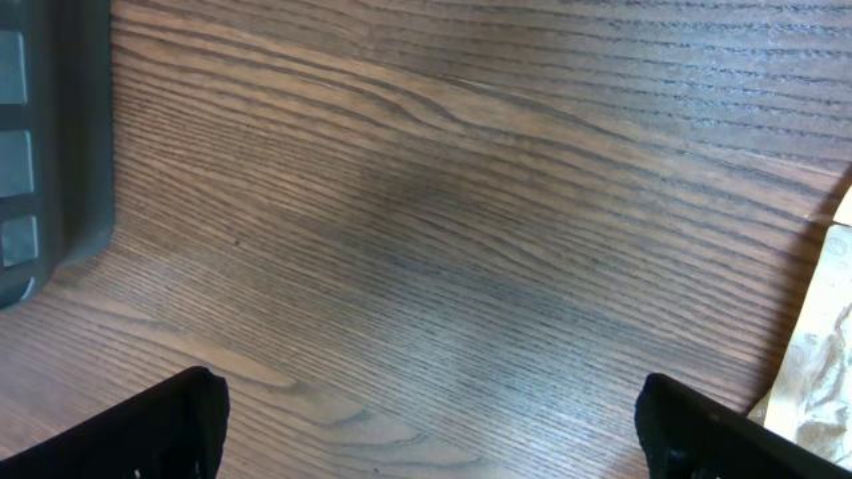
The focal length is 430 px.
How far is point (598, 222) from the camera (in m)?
0.164
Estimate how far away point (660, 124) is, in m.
0.149
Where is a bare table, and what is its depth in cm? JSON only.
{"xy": [439, 228], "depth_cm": 18.3}
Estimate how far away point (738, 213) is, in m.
0.150
